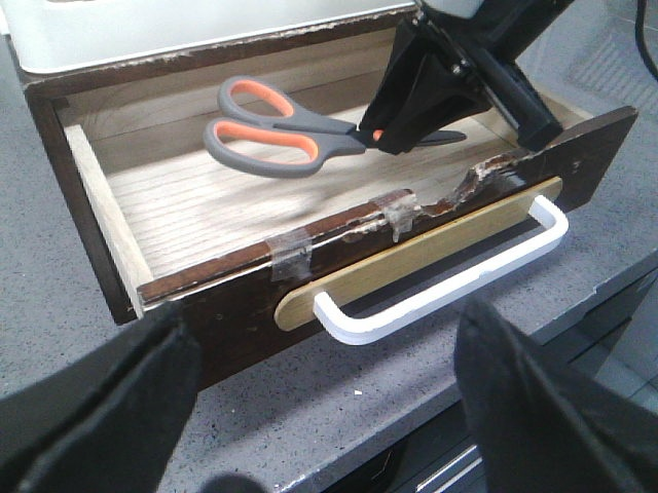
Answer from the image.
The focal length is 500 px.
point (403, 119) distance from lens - 312 mm
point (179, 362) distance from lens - 100 mm
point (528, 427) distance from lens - 84 mm
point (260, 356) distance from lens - 257 mm
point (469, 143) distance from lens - 402 mm
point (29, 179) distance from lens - 555 mm
